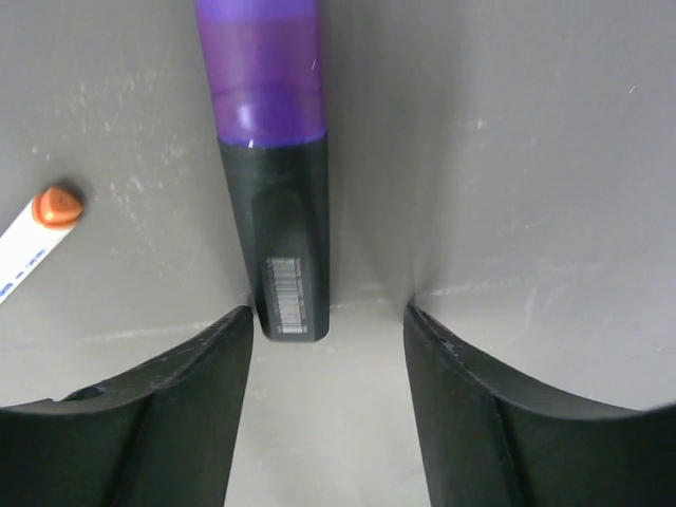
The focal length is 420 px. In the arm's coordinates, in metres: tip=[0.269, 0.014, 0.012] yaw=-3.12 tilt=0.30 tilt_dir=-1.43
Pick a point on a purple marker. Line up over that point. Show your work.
Purple marker: pixel (269, 158)
Where the gripper would land: (327, 313)
Offset right in the picture ≈ -0.013 m
Offset up in the picture ≈ 0.063 m
Picture right, in the arm's axes = (cos(yaw), sin(yaw)) = (cos(-3.12), sin(-3.12)) = (-1.000, -0.022)
Picture up, in the arm's axes = (-sin(yaw), cos(yaw)) = (0.022, -1.000)
Move = offset right · picture right + offset up · picture up = -0.013 · (-1.000, -0.022) + 0.063 · (0.022, -1.000) = (0.014, -0.063) m
New position = tip + move = (0.269, 0.014) + (0.014, -0.063) = (0.283, -0.049) m
Length of the move = √(0.014² + (-0.063)²) = 0.065 m
Lined up already (within 0.02 m)? 0.065 ≥ 0.02, so no
